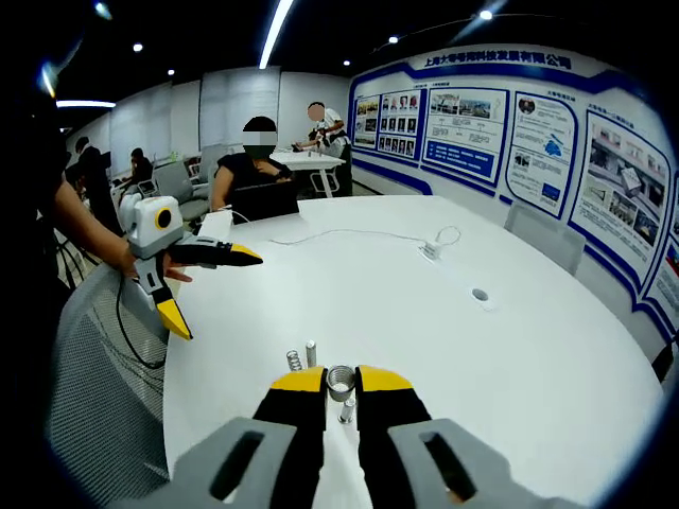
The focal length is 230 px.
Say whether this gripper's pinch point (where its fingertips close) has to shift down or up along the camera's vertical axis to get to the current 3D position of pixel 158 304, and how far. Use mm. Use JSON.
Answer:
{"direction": "up", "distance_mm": 20}

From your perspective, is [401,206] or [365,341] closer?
[365,341]

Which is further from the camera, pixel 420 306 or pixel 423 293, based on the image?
pixel 423 293

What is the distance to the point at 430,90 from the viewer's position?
2059mm

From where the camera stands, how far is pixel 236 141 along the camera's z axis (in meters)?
3.597

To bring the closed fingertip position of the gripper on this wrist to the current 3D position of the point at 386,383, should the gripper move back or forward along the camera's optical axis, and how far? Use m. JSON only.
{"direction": "back", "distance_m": 0.042}

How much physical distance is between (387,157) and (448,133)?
4.367 ft

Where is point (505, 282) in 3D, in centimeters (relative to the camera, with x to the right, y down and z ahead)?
(41.5, 5.0, 46.2)

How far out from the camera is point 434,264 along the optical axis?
51.2cm

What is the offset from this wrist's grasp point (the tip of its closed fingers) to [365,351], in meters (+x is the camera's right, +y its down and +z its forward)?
(0.027, 0.064, 0.174)

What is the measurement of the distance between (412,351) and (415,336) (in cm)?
3.1

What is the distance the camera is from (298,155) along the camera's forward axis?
258.0cm

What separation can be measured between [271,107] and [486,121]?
386.8cm

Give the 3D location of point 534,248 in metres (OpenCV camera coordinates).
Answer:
(0.799, -0.061, 0.683)

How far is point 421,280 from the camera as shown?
1.484 feet

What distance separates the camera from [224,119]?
10.663 feet

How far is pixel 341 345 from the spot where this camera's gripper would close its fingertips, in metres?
0.190

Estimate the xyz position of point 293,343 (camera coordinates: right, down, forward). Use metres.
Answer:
(-0.072, 0.115, 0.303)

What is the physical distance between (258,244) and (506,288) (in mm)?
637

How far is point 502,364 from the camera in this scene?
0.873 feet

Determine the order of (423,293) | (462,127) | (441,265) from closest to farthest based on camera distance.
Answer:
(423,293), (441,265), (462,127)

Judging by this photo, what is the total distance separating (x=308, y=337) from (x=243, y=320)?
112 mm

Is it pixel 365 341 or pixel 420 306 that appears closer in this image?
pixel 365 341

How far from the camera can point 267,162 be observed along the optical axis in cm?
106.3

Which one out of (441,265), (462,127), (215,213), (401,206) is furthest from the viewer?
(462,127)

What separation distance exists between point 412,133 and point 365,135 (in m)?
1.354

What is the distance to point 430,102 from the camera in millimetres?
2147
